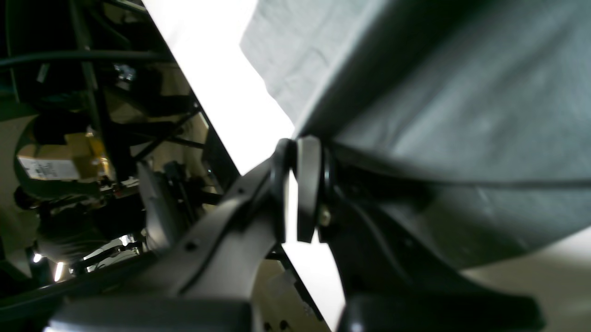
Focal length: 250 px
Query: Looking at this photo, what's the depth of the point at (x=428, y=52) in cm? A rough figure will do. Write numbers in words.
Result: Thirteen centimetres
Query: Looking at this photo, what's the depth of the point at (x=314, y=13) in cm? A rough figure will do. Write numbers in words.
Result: Nineteen centimetres
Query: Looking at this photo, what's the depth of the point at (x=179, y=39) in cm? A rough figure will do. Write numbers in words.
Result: Forty-one centimetres
